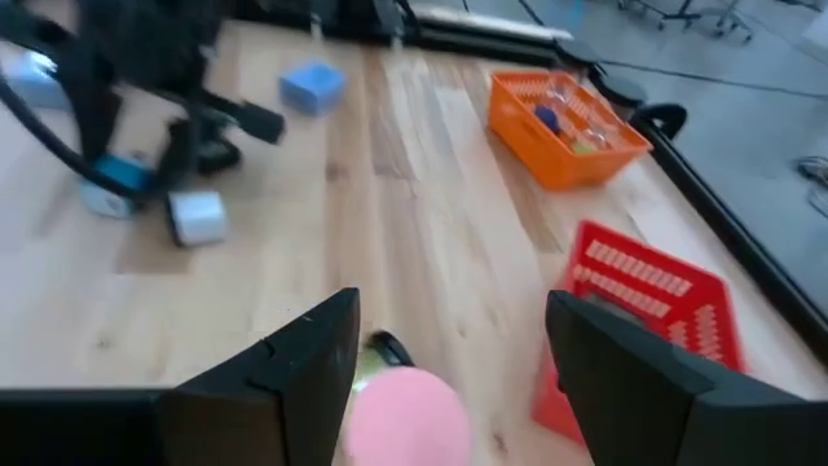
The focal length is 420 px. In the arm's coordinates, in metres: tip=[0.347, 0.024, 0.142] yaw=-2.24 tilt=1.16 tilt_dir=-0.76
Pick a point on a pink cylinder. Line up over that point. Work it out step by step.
Pink cylinder: pixel (408, 414)
Where the gripper would land: (410, 401)
Gap right in the picture: about 0.000 m
Gap up in the picture: about -0.004 m
Picture right, in the arm's axes = (cos(yaw), sin(yaw)) = (cos(-2.24), sin(-2.24)) = (-0.620, -0.784)
Picture up, in the arm's axes = (-sin(yaw), cos(yaw)) = (0.784, -0.620)
Move = gap right * picture right + gap up * picture up = 0.000 * (-0.620, -0.784) + (-0.004) * (0.784, -0.620) = (-0.003, 0.002) m
Target = tip + move = (0.347, 0.024) + (-0.003, 0.002) = (0.344, 0.026) m
Length of the move = sqrt((-0.003)^2 + 0.002^2) = 0.004 m
Lined up to begin with (within 0.02 m)? 0.004 < 0.02, so yes
